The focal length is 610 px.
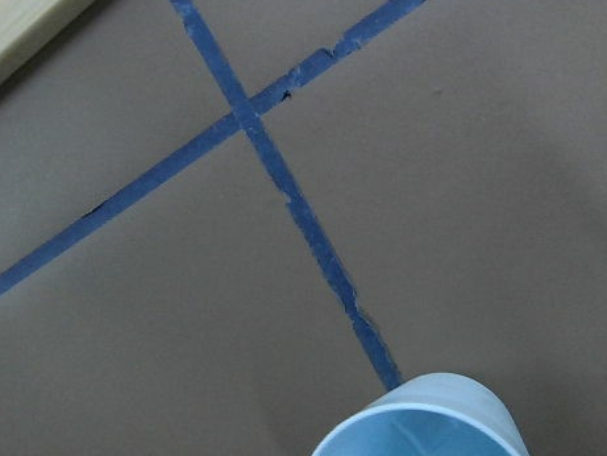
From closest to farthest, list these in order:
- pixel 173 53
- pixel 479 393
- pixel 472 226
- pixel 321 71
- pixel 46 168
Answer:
pixel 479 393 < pixel 472 226 < pixel 321 71 < pixel 173 53 < pixel 46 168

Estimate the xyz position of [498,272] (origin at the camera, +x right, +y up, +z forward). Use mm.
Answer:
(81, -18, 249)

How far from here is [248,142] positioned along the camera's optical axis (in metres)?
0.29

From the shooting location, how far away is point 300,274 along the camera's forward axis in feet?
0.91

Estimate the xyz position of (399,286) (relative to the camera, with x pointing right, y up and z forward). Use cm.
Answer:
(4.2, -2.5, 26.3)

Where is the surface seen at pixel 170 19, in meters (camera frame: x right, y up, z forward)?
(-0.065, 0.102, 0.298)

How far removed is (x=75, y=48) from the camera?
0.32m

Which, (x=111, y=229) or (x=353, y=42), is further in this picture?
(x=111, y=229)

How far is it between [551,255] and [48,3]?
26.5 centimetres

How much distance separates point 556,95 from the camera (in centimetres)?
23.9

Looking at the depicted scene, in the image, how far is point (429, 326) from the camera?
0.849 feet

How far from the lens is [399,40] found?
260 millimetres

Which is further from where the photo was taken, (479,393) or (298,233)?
(298,233)

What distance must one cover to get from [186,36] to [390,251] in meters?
0.14

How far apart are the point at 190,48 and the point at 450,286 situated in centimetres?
16.6

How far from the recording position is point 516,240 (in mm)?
246

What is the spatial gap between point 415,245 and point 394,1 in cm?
10.6

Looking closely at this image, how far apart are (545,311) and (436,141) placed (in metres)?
0.08

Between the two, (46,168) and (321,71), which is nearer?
(321,71)

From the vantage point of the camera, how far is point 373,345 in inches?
10.53

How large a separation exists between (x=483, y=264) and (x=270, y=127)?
0.373ft

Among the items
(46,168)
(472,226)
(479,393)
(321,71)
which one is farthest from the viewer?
(46,168)

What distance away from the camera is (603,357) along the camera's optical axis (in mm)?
236
